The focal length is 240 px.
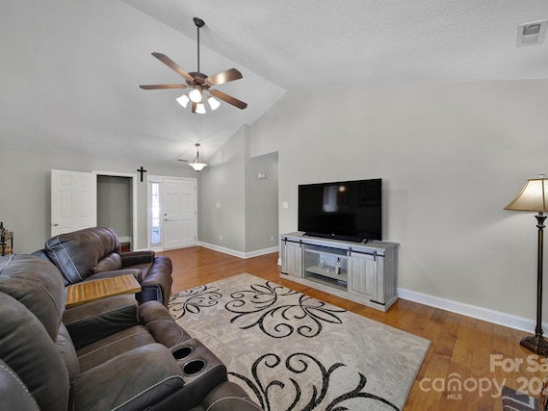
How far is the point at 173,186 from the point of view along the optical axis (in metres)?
6.62

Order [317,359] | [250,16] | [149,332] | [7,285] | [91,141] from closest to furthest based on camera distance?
[7,285]
[149,332]
[317,359]
[250,16]
[91,141]

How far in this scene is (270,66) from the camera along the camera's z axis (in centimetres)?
334

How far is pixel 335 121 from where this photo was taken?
3.83 meters

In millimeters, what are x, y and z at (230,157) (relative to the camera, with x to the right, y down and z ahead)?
(-1035, -1168, 5829)

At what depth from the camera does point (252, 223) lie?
18.4ft

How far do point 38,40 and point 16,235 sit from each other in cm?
368

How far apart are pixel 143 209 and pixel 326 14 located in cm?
588

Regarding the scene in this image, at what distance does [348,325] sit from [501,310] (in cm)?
166

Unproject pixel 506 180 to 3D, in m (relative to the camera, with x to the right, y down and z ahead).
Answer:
(2.44, -0.26, 2.43)

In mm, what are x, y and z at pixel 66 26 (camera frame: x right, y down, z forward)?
(-2457, -2133, 2928)

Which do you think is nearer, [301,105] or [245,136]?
[301,105]

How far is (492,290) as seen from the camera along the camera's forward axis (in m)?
2.52

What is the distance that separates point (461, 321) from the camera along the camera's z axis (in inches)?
101

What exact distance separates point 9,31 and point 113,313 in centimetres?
363

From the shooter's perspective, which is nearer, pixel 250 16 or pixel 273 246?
pixel 250 16

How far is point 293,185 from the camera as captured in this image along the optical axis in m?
4.51

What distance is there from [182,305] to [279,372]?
1673 millimetres

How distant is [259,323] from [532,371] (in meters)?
2.29

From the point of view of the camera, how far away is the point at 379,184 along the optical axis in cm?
309

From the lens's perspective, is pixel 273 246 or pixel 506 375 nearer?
pixel 506 375

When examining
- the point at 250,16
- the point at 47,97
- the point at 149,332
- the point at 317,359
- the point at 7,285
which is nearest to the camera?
the point at 7,285

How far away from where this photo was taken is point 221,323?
8.43 feet
